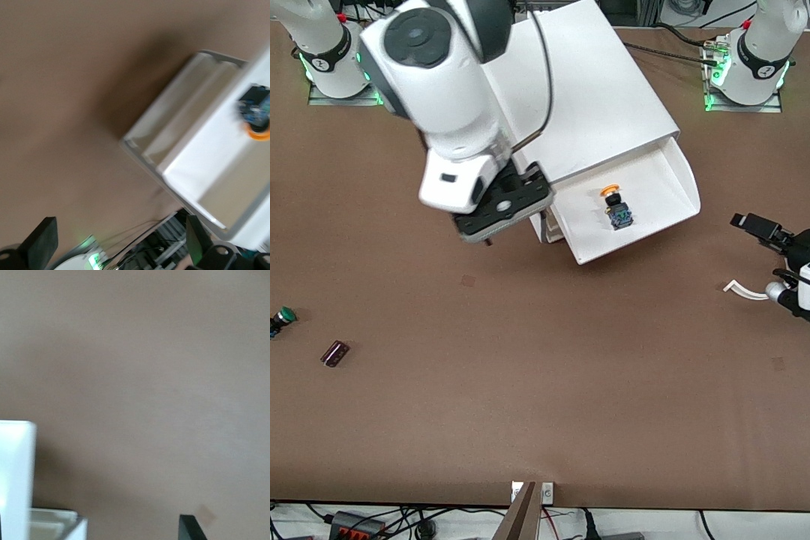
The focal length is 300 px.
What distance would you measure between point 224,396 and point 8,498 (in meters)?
0.352

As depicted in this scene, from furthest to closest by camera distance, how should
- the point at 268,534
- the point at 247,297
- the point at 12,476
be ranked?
the point at 247,297 > the point at 268,534 > the point at 12,476

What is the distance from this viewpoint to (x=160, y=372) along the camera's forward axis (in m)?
0.499

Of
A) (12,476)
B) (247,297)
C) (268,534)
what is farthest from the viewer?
(247,297)

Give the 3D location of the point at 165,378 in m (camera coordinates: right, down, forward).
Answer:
(0.049, -0.043, 0.497)

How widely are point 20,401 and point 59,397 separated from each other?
0.070 m

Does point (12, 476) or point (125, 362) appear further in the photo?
point (125, 362)

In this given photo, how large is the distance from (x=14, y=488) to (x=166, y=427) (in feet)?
0.889

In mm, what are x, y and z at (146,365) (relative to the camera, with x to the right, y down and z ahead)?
(18, -65, 501)

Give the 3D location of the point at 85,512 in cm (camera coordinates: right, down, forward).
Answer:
(-8.0, 17.3, 48.0)

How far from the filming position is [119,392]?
0.499 metres

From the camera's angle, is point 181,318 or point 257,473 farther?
point 181,318

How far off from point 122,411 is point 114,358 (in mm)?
89

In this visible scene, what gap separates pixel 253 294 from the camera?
503 mm

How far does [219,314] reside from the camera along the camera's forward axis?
503 millimetres

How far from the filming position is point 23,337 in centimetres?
51.9

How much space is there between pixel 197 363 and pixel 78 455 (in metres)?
0.245

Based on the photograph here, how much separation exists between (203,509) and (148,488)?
0.089 meters

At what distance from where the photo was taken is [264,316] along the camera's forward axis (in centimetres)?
49.8

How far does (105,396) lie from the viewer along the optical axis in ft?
1.639

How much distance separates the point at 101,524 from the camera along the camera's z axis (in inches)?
18.80

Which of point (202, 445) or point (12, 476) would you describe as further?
point (202, 445)

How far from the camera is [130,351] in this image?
505 mm
